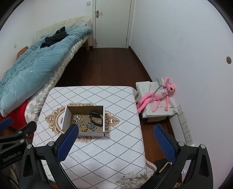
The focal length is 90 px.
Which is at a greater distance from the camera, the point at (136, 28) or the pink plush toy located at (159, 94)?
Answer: the point at (136, 28)
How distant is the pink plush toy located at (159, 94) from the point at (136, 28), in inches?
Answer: 62.2 inches
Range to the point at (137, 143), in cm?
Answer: 34.8 centimetres
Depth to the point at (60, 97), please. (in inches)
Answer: 18.6 inches
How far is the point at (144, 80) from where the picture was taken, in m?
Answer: 1.321 metres
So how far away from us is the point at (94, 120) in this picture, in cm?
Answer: 40.4 centimetres
